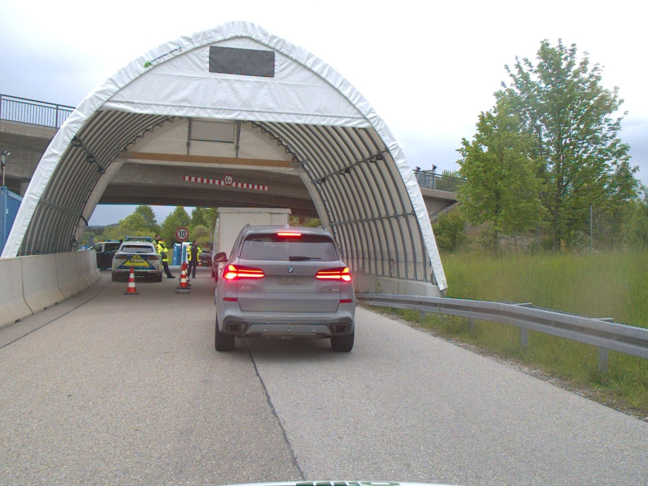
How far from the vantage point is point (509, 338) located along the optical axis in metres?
11.3

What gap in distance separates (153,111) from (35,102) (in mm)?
17786

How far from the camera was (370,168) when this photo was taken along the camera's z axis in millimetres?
19693

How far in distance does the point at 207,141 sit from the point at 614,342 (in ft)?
67.1

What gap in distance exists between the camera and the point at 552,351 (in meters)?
9.28

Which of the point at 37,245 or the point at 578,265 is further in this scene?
the point at 37,245

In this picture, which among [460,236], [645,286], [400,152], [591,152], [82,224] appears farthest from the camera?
[460,236]

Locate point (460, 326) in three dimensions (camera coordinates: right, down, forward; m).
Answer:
(2.50, 1.46, 12.04)

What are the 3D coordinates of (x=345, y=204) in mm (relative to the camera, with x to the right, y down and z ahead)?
(772, -1339, 24035)

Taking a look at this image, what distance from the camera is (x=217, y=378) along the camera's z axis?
297 inches

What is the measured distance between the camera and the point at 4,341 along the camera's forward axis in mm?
10028

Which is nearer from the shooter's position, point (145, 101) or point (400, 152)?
point (145, 101)

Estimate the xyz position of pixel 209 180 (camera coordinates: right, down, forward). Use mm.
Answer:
(-6739, -3549, 38432)

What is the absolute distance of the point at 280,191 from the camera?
41.8 metres

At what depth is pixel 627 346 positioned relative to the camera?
7223 mm

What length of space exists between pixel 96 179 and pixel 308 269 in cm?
1758

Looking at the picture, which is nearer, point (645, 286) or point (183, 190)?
point (645, 286)

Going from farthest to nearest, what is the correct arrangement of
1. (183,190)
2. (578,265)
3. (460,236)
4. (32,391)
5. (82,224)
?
(183,190), (460,236), (82,224), (578,265), (32,391)

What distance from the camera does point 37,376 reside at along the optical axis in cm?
740

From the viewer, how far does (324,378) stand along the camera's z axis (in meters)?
7.80

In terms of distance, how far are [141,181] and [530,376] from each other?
3069 cm

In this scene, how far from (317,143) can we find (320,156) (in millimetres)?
855

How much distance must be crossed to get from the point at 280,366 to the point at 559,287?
22.1 feet
